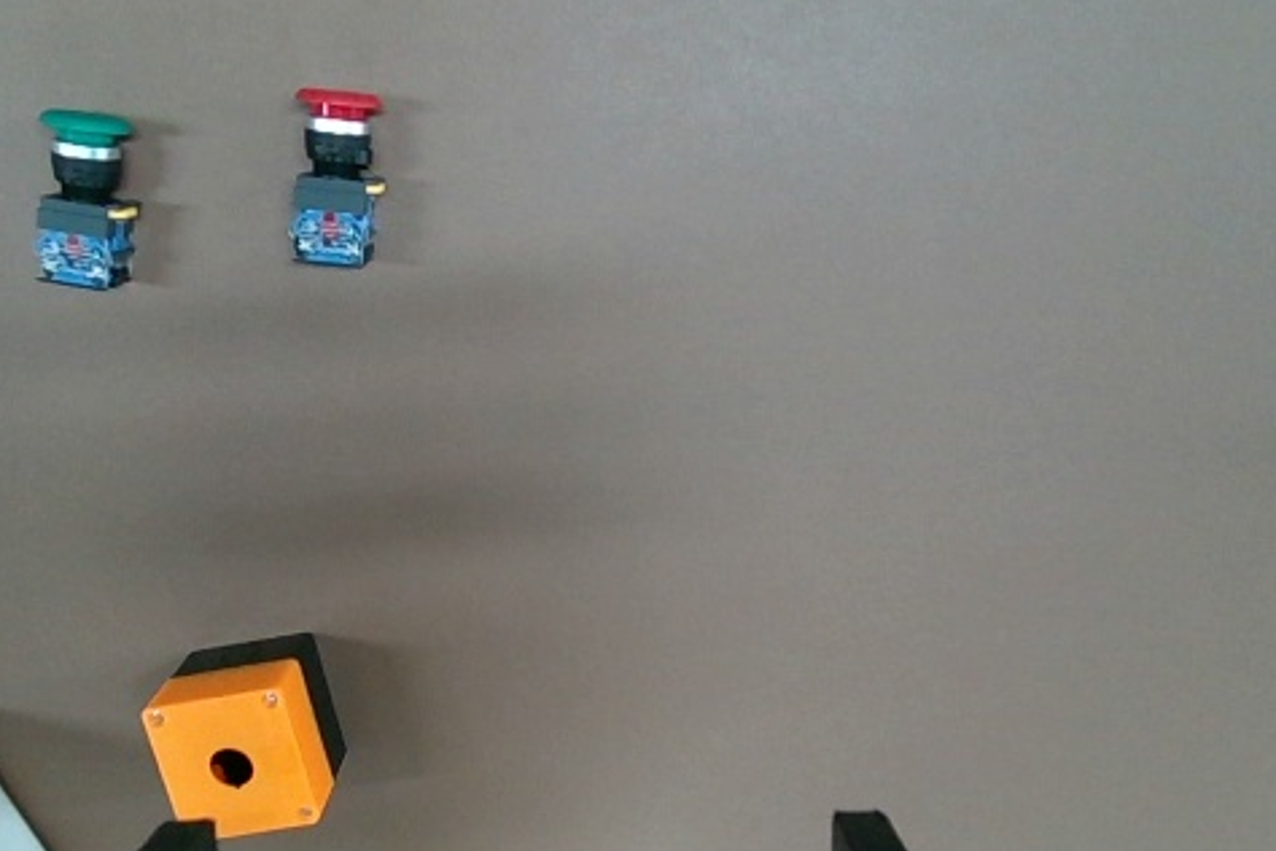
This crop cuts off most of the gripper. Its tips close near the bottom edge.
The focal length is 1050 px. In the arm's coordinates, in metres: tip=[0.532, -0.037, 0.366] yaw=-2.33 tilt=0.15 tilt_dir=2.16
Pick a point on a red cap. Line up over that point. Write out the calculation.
Red cap: at (353, 106)
Spot straight below the gripper: (589, 379)
Error right in the image ~ -0.102 m
Error up in the image ~ 0.131 m
Image right, in the arm's axes = (cos(yaw), sin(yaw)) = (cos(-2.33), sin(-2.33)) = (-0.688, -0.725)
Image up, in the arm's axes = (-sin(yaw), cos(yaw)) = (0.725, -0.688)
Move = error right * image right + error up * image up = -0.102 * (-0.688, -0.725) + 0.131 * (0.725, -0.688) = (0.165, -0.016) m
Goal = tip + move = (0.532, -0.037) + (0.165, -0.016) = (0.697, -0.053) m
Distance to move = sqrt(0.165**2 + (-0.016)**2) = 0.166 m
Lined up to begin with (within 0.02 m)? 0.166 >= 0.02, so no
